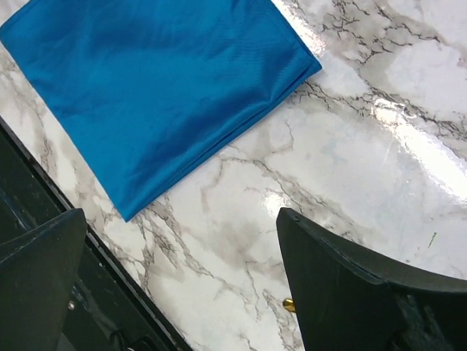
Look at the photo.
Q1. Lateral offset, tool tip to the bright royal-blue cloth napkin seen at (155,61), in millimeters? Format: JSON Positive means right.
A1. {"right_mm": -29}

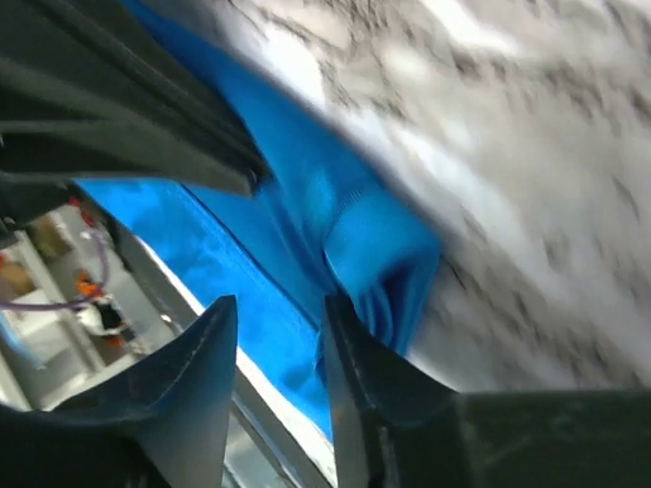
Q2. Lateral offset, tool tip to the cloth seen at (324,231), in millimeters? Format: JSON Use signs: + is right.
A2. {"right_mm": 11}

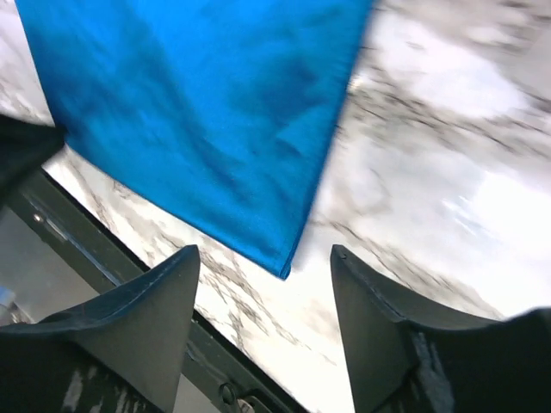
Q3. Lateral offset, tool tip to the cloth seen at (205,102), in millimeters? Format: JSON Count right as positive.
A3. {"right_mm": -36}

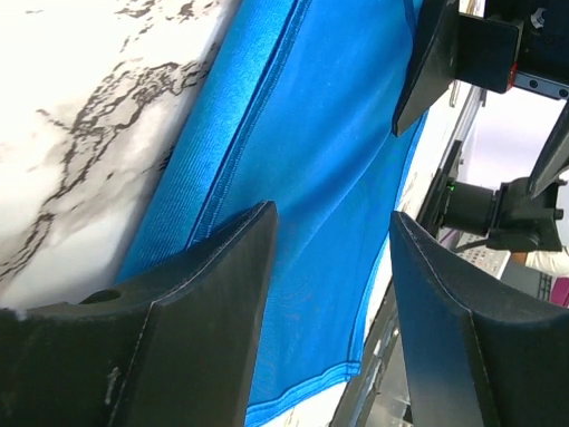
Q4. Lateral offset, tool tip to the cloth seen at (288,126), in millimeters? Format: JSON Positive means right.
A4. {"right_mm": -12}

